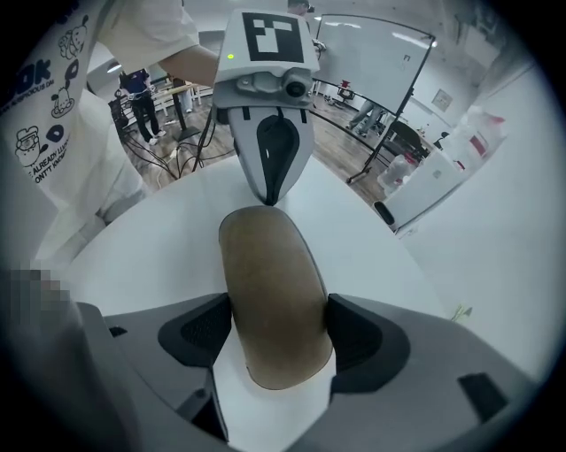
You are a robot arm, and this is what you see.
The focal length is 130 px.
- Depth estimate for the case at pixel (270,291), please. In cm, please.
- Roughly 7.2 cm from the viewpoint.
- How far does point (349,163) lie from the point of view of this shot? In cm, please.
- 162.2 cm, roughly.
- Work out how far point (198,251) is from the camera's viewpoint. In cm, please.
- It's about 14.0 cm away.
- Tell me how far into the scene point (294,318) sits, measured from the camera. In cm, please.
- Depth: 6.6 cm.
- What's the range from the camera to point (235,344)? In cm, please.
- I'd say 10.2 cm.
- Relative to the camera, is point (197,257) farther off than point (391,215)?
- No
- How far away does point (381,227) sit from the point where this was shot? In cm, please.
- The depth is 19.2 cm.
